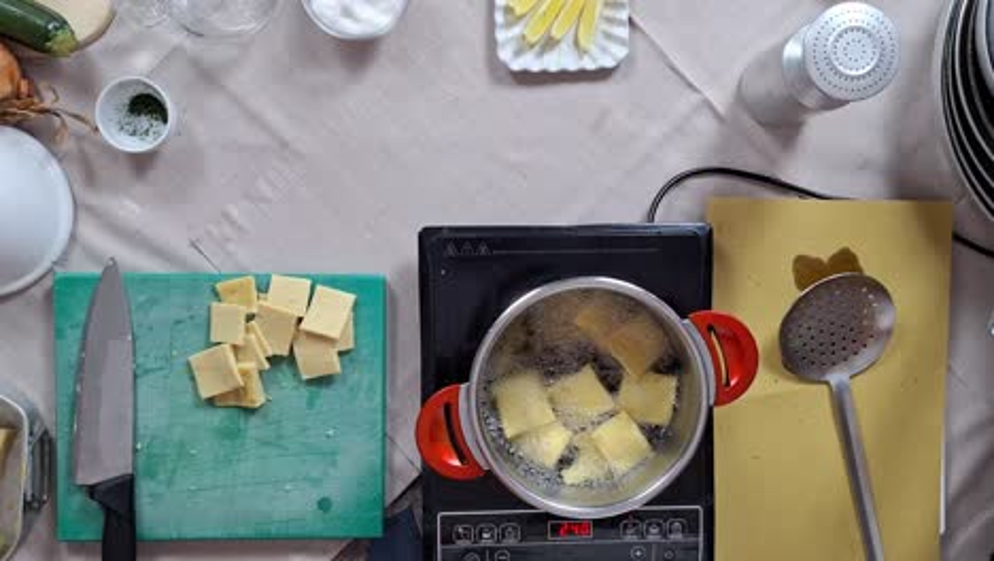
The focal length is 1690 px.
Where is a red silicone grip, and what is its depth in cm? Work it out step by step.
Pixel: (731, 353)
Edge pixels: (716, 313), (740, 396)
Size in the image = sqrt((740 - 716)^2 + (396 - 313)^2) = 86 px
Actual size: about 7.5 cm
Depth = focal length * actual size / size in the image = 1690 * 7.5 / 86 = 147.4 cm
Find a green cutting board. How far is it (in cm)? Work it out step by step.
Pixel: (232, 445)
Edge pixels: (58, 385), (381, 457)
Size in the image = sqrt((381 - 58)^2 + (457 - 385)^2) = 331 px
Actual size: about 31.5 cm
Depth = focal length * actual size / size in the image = 1690 * 31.5 / 331 = 160.8 cm
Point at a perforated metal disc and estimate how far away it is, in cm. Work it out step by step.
Pixel: (837, 328)
Edge pixels: (784, 364), (888, 294)
Size in the image = sqrt((888 - 784)^2 + (364 - 294)^2) = 125 px
Actual size: about 11.9 cm
Depth = focal length * actual size / size in the image = 1690 * 11.9 / 125 = 160.9 cm
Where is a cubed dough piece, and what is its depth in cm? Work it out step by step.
Pixel: (523, 402)
Edge pixels: (517, 372), (527, 430)
Size in the image = sqrt((527 - 517)^2 + (430 - 372)^2) = 59 px
Actual size: about 5.1 cm
Depth = focal length * actual size / size in the image = 1690 * 5.1 / 59 = 146.1 cm
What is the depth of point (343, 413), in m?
1.617
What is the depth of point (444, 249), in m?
1.542
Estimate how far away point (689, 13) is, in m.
1.631
